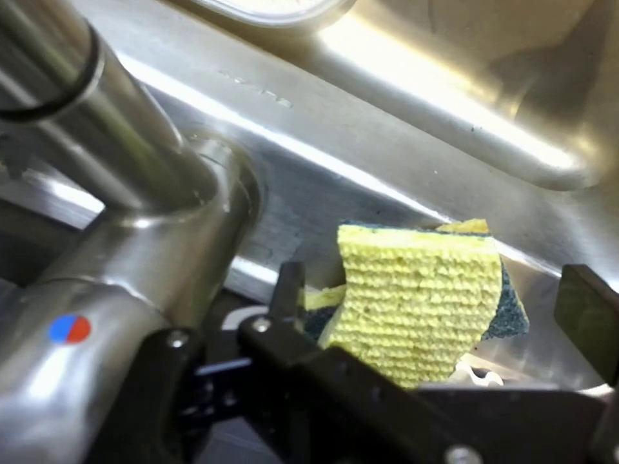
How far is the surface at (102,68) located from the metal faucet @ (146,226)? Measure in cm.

They're about 6.2 centimeters apart.

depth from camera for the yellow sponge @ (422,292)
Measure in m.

I'd estimate 0.202 meters.

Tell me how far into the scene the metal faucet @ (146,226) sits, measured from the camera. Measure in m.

0.163 meters.

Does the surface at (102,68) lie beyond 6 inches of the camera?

No

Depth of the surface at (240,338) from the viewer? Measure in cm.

The surface at (240,338) sits about 11.3 centimeters away.

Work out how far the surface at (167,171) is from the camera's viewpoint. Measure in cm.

It's roughly 15.6 centimeters from the lens.

